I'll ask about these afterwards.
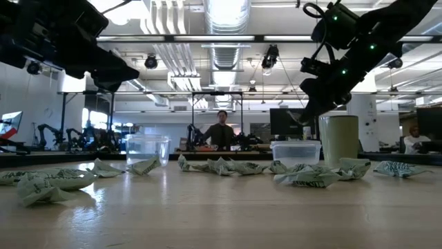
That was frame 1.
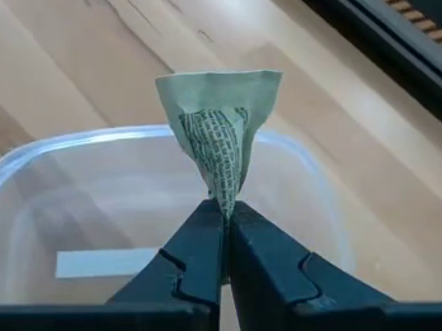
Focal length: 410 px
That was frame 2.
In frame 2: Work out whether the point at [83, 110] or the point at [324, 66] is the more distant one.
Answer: the point at [324, 66]
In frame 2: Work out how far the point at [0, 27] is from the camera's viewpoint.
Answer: 23.7 centimetres
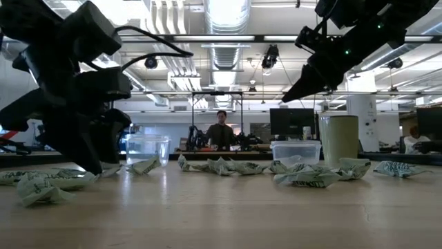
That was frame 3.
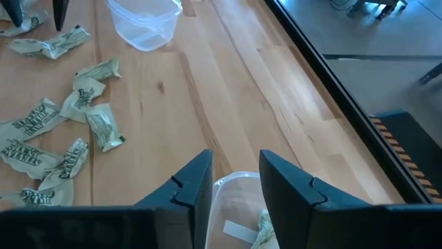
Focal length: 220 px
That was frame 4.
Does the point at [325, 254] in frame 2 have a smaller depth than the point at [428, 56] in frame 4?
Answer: yes
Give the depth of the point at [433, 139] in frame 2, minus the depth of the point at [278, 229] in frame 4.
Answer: 19.1 centimetres
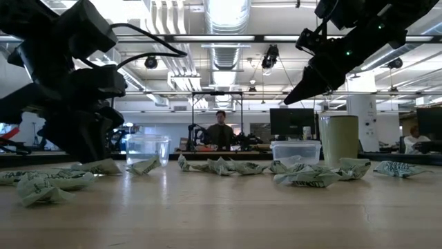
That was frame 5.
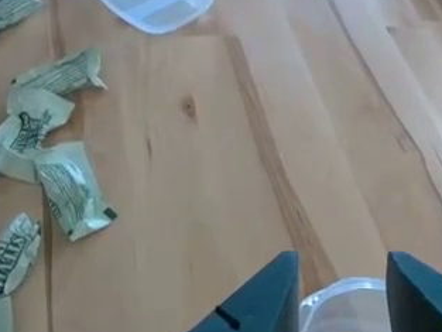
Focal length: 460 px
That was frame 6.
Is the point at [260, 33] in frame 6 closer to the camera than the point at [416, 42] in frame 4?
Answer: yes
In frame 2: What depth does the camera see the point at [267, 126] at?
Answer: 24.9 centimetres
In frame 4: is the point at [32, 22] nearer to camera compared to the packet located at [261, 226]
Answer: no
